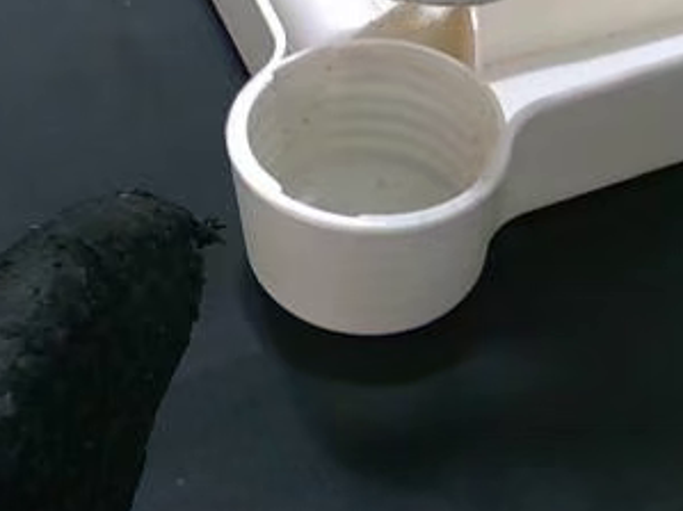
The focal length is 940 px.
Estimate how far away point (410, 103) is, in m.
0.20
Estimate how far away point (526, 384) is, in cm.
18.6
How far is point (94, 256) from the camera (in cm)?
7.9
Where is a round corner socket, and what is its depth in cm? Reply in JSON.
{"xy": [366, 144], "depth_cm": 20.4}
